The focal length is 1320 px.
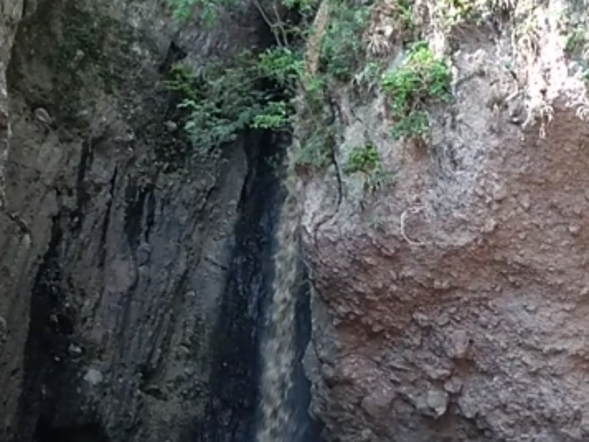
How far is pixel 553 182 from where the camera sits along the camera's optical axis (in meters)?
8.54

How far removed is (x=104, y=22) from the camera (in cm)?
1183

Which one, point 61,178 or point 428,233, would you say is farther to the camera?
point 61,178

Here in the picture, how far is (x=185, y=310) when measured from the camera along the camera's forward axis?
11.7 meters

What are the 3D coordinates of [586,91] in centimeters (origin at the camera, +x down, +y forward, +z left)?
(-81, 841, -183)

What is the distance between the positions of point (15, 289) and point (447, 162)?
3719 millimetres

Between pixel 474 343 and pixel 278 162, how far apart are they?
3767mm

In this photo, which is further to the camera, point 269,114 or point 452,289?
point 269,114

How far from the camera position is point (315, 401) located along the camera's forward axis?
9.41 metres

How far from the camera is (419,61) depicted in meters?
9.05

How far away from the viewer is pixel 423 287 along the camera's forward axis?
8801 millimetres

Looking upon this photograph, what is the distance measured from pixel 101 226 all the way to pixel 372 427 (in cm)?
352

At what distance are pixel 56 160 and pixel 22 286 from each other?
1222 millimetres

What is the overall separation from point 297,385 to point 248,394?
896 millimetres

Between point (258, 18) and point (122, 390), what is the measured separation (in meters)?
3.75

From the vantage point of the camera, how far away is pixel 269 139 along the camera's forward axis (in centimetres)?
1215

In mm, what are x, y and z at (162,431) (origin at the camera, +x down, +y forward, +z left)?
(1851, 11476, 1161)

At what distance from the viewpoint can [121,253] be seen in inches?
453

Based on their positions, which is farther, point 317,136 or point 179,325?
point 179,325

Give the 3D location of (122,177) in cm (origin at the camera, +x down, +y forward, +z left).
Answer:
(-39, 1162, 152)

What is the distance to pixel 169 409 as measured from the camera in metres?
11.5
